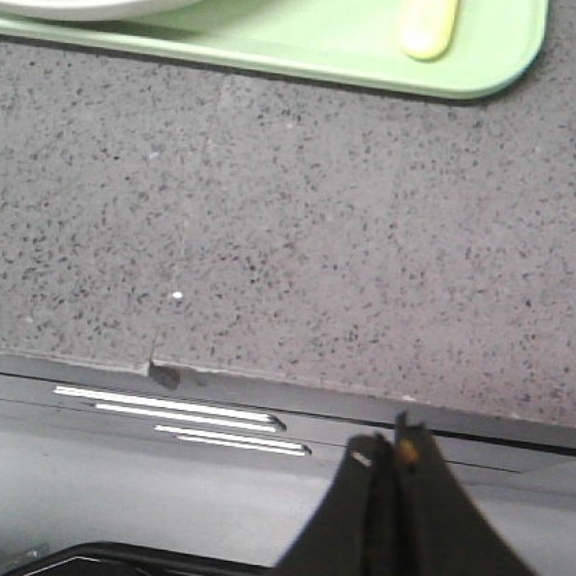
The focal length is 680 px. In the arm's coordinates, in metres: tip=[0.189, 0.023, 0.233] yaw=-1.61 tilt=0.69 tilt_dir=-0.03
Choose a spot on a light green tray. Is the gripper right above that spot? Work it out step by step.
Light green tray: at (308, 31)
Where the gripper would land: (399, 513)
Offset right in the image: about -0.035 m
Offset up in the image: about 0.198 m
Image right, in the arm's axes = (cos(yaw), sin(yaw)) = (cos(-1.61), sin(-1.61)) = (-0.039, -0.999)
Image up, in the arm's axes = (-sin(yaw), cos(yaw)) = (0.999, -0.039)
Move = offset right * image right + offset up * image up = -0.035 * (-0.039, -0.999) + 0.198 * (0.999, -0.039) = (0.199, 0.027) m
Target = tip + move = (0.189, 0.023) + (0.199, 0.027) = (0.388, 0.050) m
Distance to move = sqrt(0.199^2 + 0.027^2) = 0.201 m
Lined up (within 0.02 m)? 0.201 >= 0.02, so no
